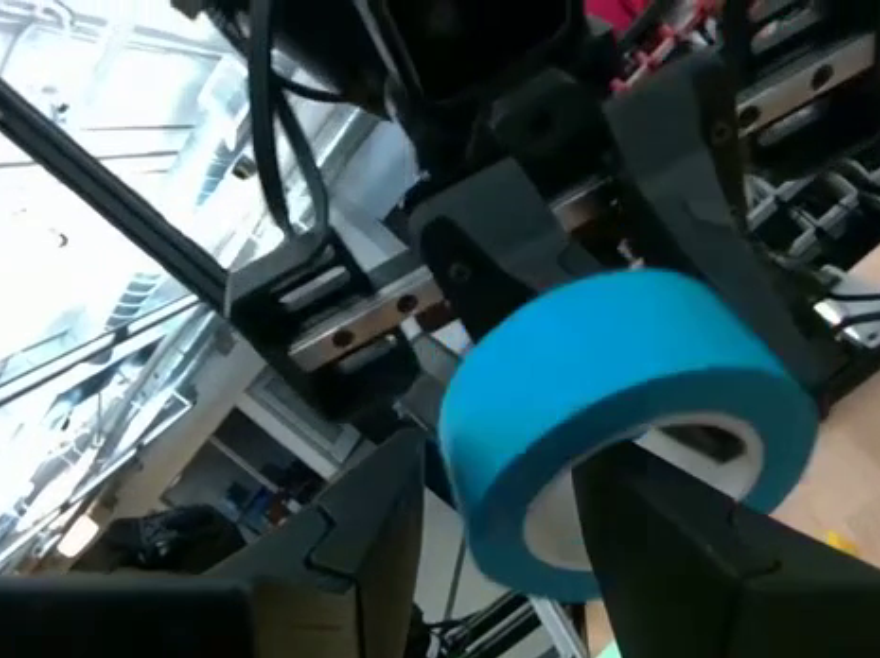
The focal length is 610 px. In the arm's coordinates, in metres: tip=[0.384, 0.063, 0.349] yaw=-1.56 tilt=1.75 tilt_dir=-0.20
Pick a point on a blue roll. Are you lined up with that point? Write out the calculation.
Blue roll: pixel (621, 358)
Spot straight below the gripper: (496, 448)
Gap right in the image ≈ 0.025 m
Gap up in the image ≈ -0.017 m (as if seen from straight overhead; perspective puts the point's pixel above the landing spot)
Image right, in the arm's axes = (cos(yaw), sin(yaw)) = (cos(-1.56), sin(-1.56)) = (0.011, -1.000)
Image up, in the arm's axes = (-sin(yaw), cos(yaw)) = (1.000, 0.011)
Move = gap right × image right + gap up × image up = 0.025 × (0.011, -1.000) + (-0.017) × (1.000, 0.011) = (-0.017, -0.025) m
Target = tip + move = (0.384, 0.063) + (-0.017, -0.025) = (0.367, 0.038) m
Length of the move = √((-0.017)² + (-0.025)²) = 0.030 m
Lined up (within 0.02 m)? 0.030 ≥ 0.02, so no
